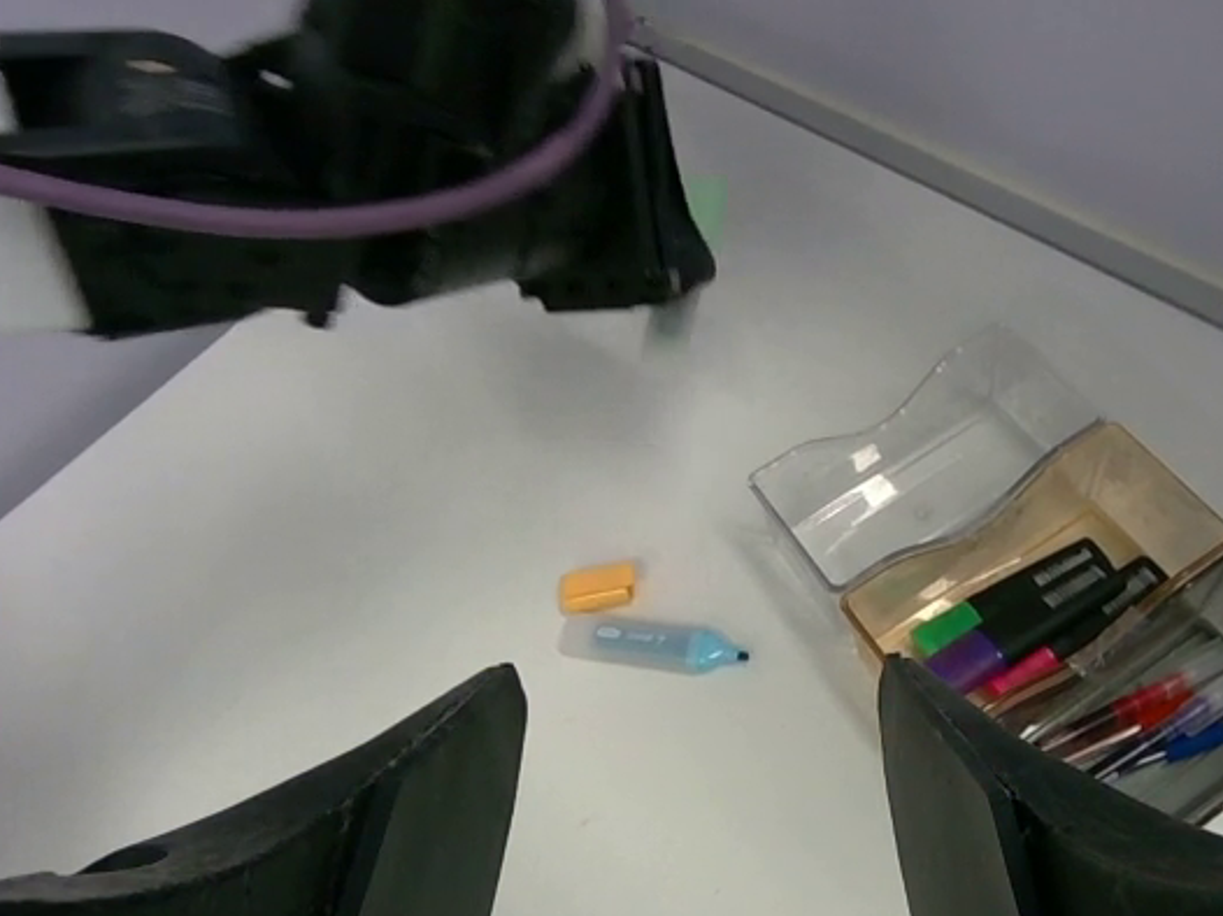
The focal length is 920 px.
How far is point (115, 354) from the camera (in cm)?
65.0
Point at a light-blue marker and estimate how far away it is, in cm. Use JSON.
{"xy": [694, 649], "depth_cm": 47.8}
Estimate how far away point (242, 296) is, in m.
0.263
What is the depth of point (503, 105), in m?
0.276
